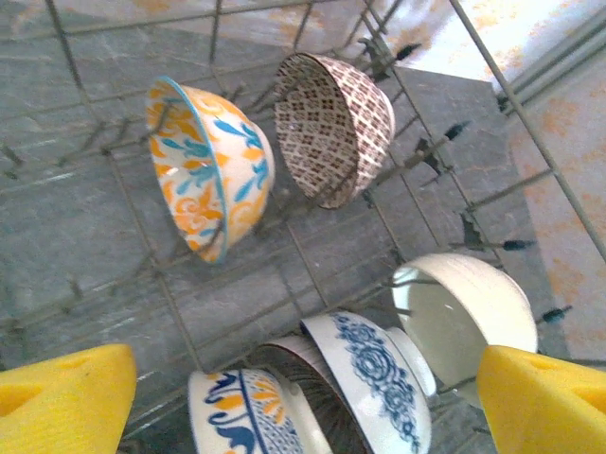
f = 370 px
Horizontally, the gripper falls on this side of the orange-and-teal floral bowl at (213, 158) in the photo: right
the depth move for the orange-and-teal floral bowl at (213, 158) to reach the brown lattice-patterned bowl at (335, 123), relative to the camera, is farther
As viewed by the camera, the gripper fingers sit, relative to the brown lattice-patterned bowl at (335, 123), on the left.
